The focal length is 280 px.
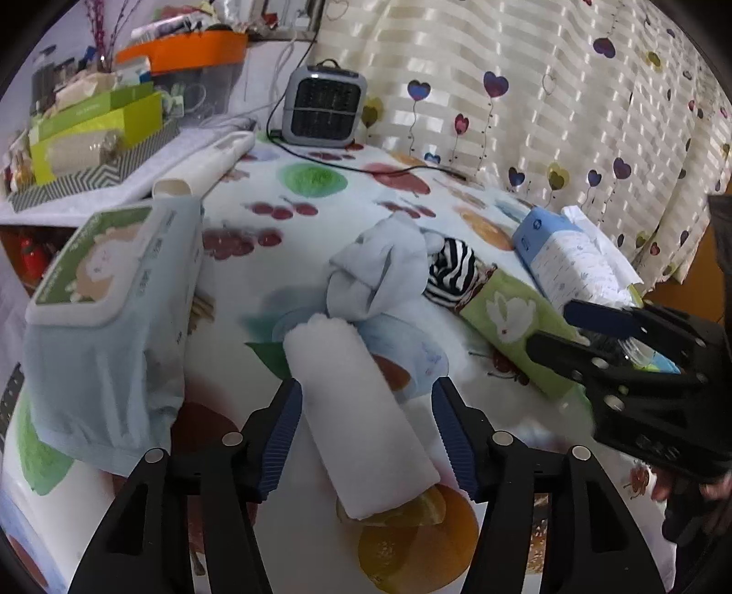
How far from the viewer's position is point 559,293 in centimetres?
22.8

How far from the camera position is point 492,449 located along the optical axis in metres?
0.070

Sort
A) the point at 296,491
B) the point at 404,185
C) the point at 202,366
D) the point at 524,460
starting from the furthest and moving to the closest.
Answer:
1. the point at 404,185
2. the point at 202,366
3. the point at 296,491
4. the point at 524,460

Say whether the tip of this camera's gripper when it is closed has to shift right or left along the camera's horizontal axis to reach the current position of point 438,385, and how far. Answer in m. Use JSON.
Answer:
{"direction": "right", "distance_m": 0.030}

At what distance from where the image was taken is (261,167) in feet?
0.982

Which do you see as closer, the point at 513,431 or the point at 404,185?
the point at 513,431

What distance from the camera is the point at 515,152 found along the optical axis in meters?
0.522

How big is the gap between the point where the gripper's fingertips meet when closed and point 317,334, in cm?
3.4

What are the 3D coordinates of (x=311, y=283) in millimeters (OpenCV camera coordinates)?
(-37, -18, 192)

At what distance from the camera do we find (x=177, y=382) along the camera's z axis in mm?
109

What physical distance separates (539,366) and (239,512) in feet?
0.629

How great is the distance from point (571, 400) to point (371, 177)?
33.3 centimetres

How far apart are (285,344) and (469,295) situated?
0.125m

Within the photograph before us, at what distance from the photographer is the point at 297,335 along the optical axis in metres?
0.141

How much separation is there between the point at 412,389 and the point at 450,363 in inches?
1.40

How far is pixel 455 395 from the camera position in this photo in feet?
0.329

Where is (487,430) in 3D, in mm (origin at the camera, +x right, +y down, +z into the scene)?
(40, 39, 80)

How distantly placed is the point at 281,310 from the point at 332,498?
11.5 cm

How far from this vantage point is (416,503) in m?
0.114

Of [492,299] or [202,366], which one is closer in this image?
[202,366]

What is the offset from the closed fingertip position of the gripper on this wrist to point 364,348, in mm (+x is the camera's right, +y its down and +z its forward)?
(0, -15, 15)

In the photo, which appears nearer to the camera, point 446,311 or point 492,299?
point 492,299

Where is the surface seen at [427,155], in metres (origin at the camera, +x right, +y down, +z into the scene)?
(0.134, -0.333, 0.529)

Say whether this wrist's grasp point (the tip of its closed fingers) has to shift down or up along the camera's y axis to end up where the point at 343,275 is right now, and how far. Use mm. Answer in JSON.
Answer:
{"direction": "up", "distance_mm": 55}

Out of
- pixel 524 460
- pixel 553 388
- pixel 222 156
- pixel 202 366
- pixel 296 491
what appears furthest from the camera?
pixel 222 156

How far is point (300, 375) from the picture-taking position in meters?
0.133

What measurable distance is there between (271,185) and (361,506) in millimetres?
296
